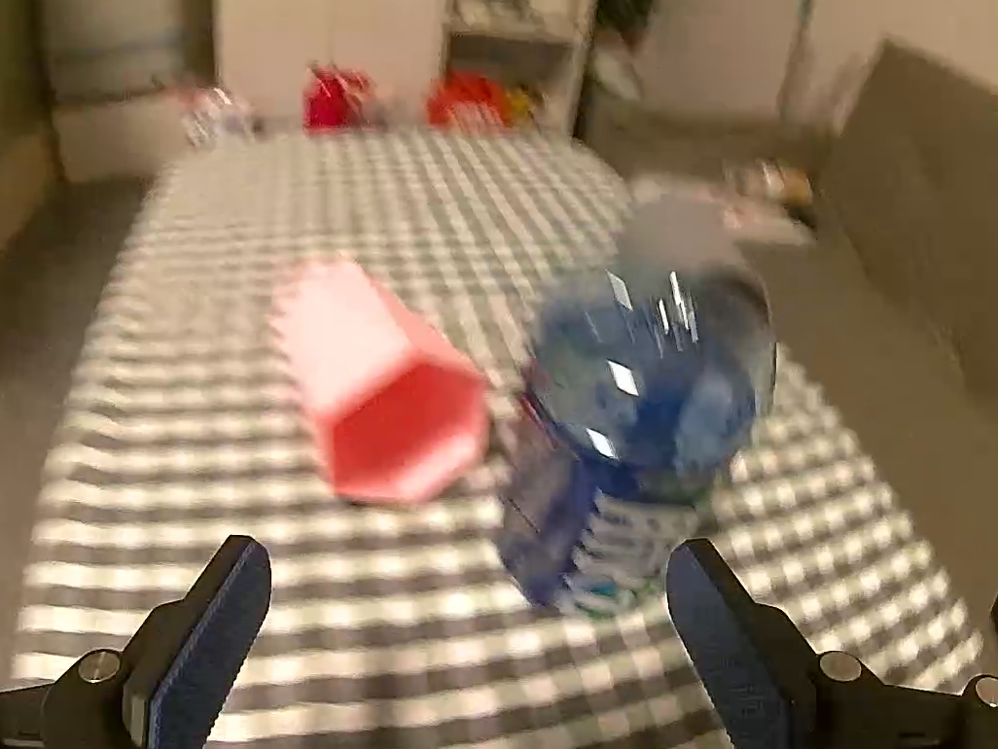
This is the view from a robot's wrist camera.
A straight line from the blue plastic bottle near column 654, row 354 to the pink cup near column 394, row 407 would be 9.5 cm long.
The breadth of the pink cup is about 5.6 cm.
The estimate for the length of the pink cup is 10.4 cm.
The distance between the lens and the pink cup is 20.3 cm.
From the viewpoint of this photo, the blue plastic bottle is 14.0 cm away.
